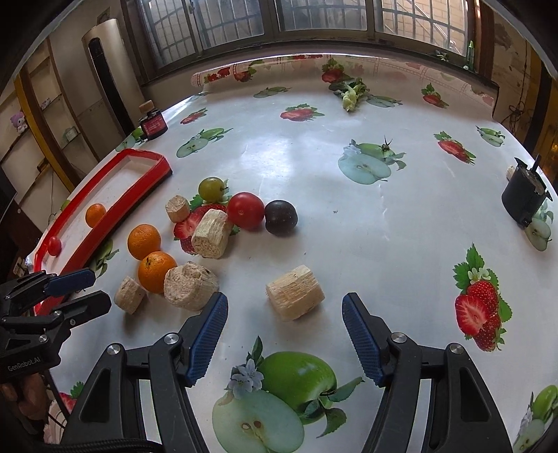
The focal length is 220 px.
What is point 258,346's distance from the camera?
128 millimetres

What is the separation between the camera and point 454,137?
0.252 meters

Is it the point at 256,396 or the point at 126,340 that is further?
the point at 126,340

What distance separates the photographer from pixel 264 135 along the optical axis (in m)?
0.286

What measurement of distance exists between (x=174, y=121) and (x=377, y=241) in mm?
537

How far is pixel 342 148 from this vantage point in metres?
0.244

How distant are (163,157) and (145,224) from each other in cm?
12.3

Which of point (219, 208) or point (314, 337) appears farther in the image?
point (219, 208)

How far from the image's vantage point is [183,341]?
7.3 cm

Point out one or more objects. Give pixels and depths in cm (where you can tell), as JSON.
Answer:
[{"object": "red tomato", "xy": [246, 210], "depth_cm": 16.5}, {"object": "green grape", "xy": [211, 188], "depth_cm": 20.0}, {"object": "black container", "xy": [523, 202]}, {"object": "small black-and-red bottle", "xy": [152, 124], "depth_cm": 36.1}, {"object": "red-rimmed tray", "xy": [139, 181], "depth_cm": 21.9}, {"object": "dark plum", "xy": [280, 217], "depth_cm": 16.4}]

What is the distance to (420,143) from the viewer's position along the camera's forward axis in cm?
24.2

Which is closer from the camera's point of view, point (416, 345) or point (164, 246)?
point (416, 345)

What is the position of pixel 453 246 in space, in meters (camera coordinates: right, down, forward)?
(0.150, 0.005, 0.147)

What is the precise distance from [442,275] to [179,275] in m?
0.198

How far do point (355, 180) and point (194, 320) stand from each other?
0.191 metres

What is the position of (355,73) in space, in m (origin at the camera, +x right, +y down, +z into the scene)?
(0.182, -0.427, 0.403)

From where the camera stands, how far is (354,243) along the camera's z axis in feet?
0.540

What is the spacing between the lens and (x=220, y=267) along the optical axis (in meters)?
0.167
